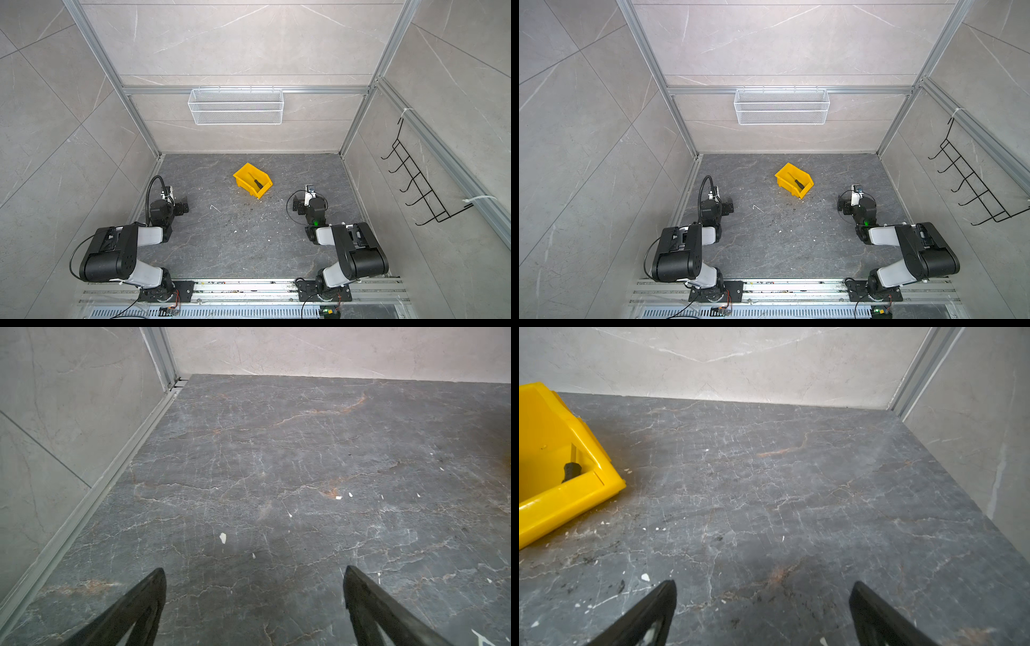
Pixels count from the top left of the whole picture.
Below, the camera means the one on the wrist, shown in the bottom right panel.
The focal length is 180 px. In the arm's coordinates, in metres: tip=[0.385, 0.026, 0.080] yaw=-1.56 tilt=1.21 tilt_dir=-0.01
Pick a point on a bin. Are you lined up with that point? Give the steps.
Bin: pixel (560, 498)
Going straight down, the gripper lands at: (760, 613)
Offset right in the image ≈ -0.189 m
Offset up in the image ≈ 0.081 m
Image right, in the arm's axes = (cos(yaw), sin(yaw)) = (cos(-1.56), sin(-1.56)) = (0.011, -1.000)
Image up, in the arm's axes = (-sin(yaw), cos(yaw)) = (1.000, 0.011)
Move = offset right × image right + offset up × image up = -0.189 × (0.011, -1.000) + 0.081 × (1.000, 0.011) = (0.079, 0.190) m
Target = tip + move = (0.385, 0.026) + (0.079, 0.190) = (0.464, 0.216) m
Distance to move = √(0.079² + 0.190²) = 0.206 m
Lined up (within 0.02 m)? 0.206 ≥ 0.02, so no
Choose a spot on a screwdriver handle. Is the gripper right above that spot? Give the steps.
Screwdriver handle: pixel (571, 470)
Going straight down, the gripper lands at: (760, 613)
Offset right in the image ≈ -0.226 m
Offset up in the image ≈ 0.131 m
Image right, in the arm's axes = (cos(yaw), sin(yaw)) = (cos(-1.56), sin(-1.56)) = (0.011, -1.000)
Image up, in the arm's axes = (-sin(yaw), cos(yaw)) = (1.000, 0.011)
Move = offset right × image right + offset up × image up = -0.226 × (0.011, -1.000) + 0.131 × (1.000, 0.011) = (0.129, 0.227) m
Target = tip + move = (0.385, 0.026) + (0.129, 0.227) = (0.514, 0.253) m
Distance to move = √(0.129² + 0.227²) = 0.261 m
Lined up (within 0.02 m)? 0.261 ≥ 0.02, so no
